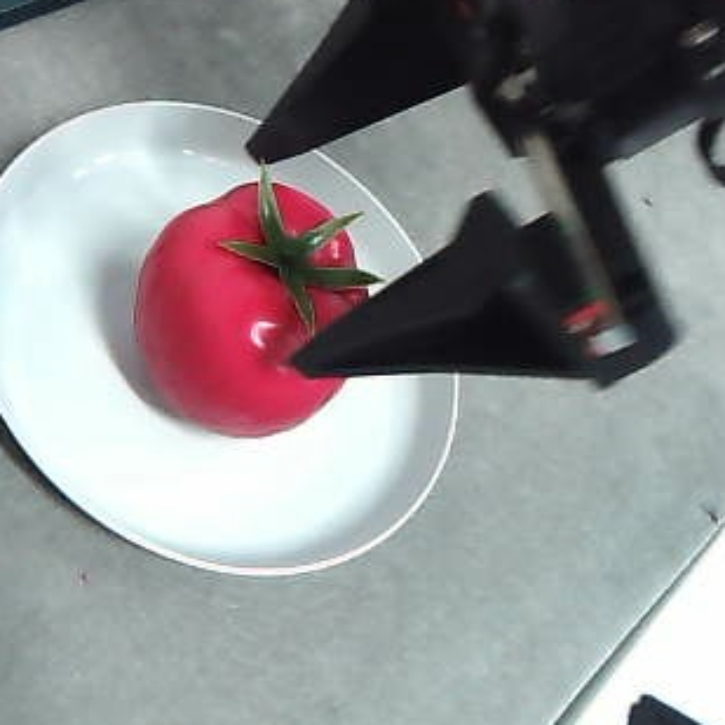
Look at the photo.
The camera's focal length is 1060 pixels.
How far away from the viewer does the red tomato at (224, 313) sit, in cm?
33.1
